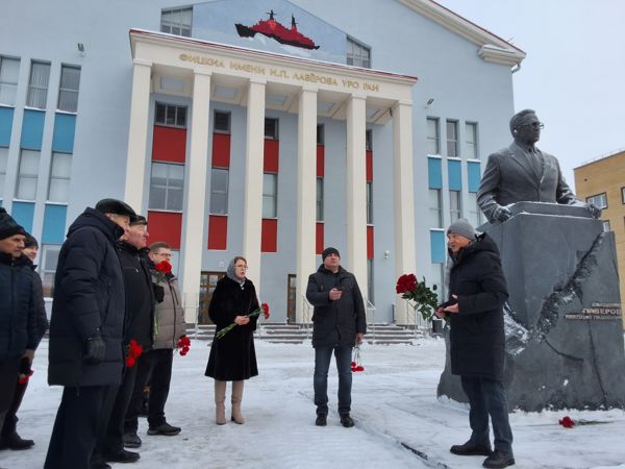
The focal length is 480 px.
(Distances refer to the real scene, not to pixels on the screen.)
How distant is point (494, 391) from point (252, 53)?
18448 mm

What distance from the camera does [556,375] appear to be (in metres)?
4.93

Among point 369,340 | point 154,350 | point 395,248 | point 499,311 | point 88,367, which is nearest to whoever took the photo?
point 88,367

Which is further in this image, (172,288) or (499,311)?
(172,288)

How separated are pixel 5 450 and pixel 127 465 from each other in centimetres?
120

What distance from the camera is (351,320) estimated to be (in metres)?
5.24

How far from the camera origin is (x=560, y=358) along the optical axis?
16.3 ft

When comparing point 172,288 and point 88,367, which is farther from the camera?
point 172,288

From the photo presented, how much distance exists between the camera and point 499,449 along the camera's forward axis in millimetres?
3486

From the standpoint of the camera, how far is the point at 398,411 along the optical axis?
5.48 m

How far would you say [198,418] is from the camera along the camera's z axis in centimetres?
538

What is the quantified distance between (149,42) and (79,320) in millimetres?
17835

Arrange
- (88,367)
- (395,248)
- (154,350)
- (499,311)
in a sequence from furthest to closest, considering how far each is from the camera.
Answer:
(395,248), (154,350), (499,311), (88,367)

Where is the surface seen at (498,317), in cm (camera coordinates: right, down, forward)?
(146, 65, 379)

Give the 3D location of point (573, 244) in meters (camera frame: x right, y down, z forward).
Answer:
(2.88, 0.11, 5.33)

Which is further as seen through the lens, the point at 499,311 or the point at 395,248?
the point at 395,248

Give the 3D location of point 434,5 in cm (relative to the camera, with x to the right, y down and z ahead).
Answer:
(628, -1173, 2478)

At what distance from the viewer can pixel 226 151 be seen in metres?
21.2

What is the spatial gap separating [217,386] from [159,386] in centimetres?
59

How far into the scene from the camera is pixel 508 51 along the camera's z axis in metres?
25.6

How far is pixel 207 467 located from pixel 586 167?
48.5 metres

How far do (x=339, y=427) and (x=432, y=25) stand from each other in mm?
24917

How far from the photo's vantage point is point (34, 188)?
1881cm
